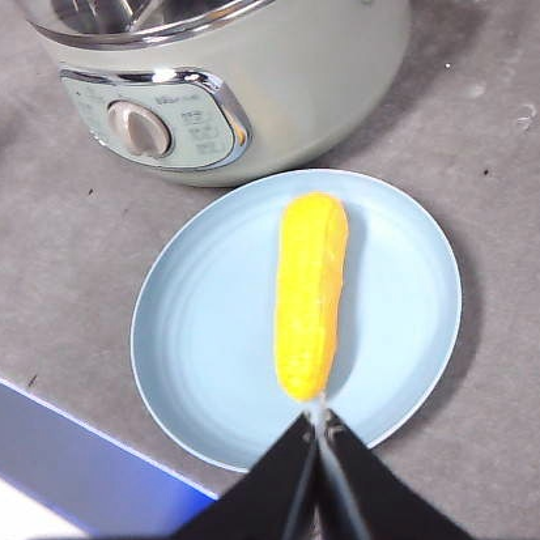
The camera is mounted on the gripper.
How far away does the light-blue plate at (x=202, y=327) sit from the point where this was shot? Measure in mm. 383 mm.
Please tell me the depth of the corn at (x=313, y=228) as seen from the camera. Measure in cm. 35.5 cm.
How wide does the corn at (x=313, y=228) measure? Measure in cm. 3.6 cm.
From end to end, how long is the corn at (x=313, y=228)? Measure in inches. 5.1 in.
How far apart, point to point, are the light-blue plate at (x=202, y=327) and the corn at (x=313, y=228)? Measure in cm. 9.9 cm.
